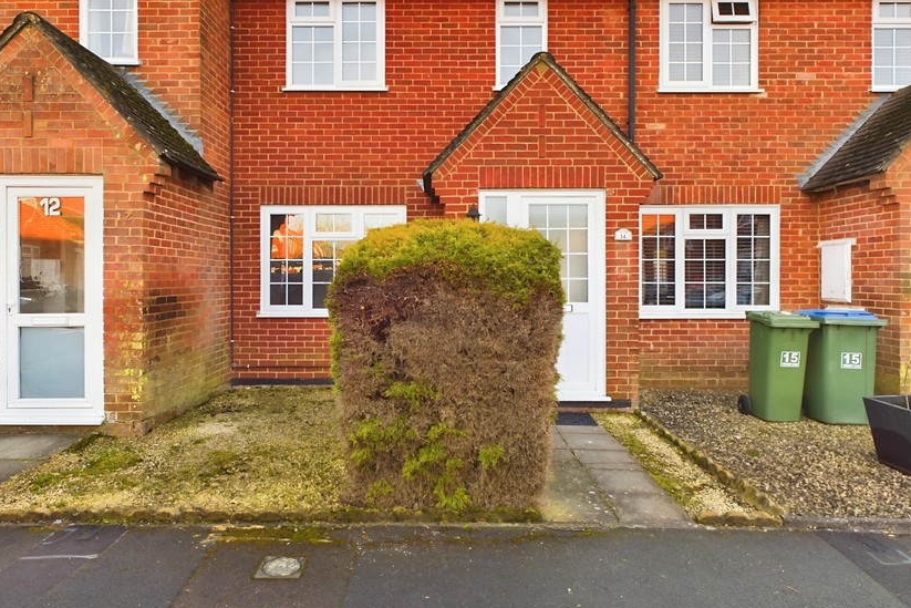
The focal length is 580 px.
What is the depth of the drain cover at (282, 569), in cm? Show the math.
Opposite edges: (257, 568), (303, 567)
Real size ≈ 27.5 cm
Size in pixels = √((303 − 257)² + (568 − 567)²) = 46 px
Depth = focal length × real size / size in pixels = 580 × 27.5 / 46 = 346.7 cm
